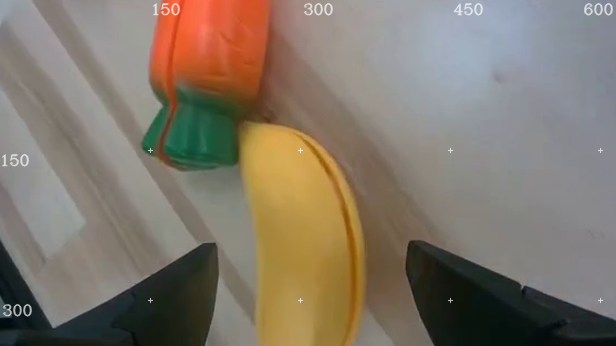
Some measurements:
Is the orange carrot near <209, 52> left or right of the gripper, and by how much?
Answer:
My estimate is 3.2 cm to the left.
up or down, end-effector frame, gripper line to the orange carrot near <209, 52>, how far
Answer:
Approximately 5.8 cm up.
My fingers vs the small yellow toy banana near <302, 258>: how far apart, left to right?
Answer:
Best guess: 0.3 cm to the left.
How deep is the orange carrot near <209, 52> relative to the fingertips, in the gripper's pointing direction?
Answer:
Approx. 2.2 cm.
